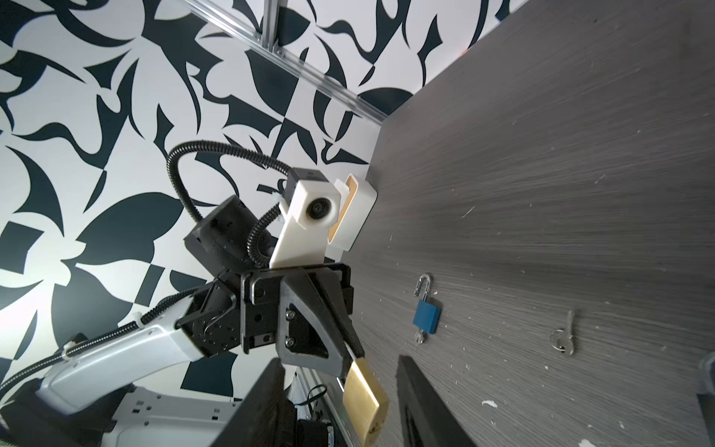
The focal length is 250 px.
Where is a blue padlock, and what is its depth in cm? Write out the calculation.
Location: (425, 319)
Endpoints: (426, 334), (428, 275)
Apparent size = √((428 − 426)² + (334 − 275)²) = 59 px
Physical size ≈ 7.9 cm
Distance from the camera = focal length × physical size ÷ apparent size = 250 × 7.9 ÷ 59 = 33.5 cm
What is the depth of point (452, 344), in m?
0.30
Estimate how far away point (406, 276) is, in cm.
43.0
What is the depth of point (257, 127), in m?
0.73
